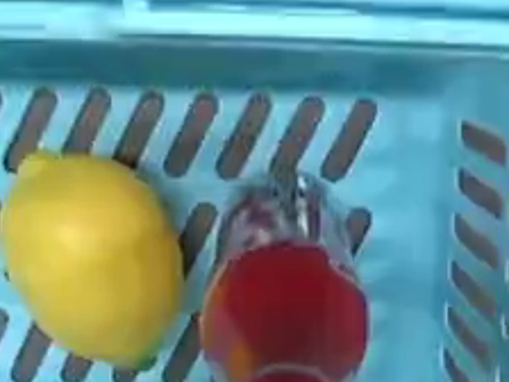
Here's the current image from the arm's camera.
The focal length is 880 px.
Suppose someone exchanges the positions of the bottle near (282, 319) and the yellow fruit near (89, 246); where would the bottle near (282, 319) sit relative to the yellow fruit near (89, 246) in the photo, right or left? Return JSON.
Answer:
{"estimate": "left"}
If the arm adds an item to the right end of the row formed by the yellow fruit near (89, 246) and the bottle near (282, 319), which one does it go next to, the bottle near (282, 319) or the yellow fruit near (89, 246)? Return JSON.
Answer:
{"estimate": "the bottle"}
